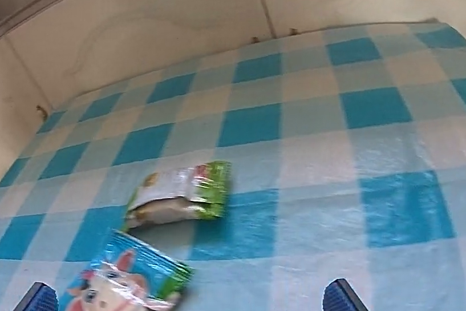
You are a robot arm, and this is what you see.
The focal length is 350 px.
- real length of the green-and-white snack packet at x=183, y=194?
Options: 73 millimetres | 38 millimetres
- 73 millimetres
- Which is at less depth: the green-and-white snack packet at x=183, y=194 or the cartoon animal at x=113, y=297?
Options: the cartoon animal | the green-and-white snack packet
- the cartoon animal
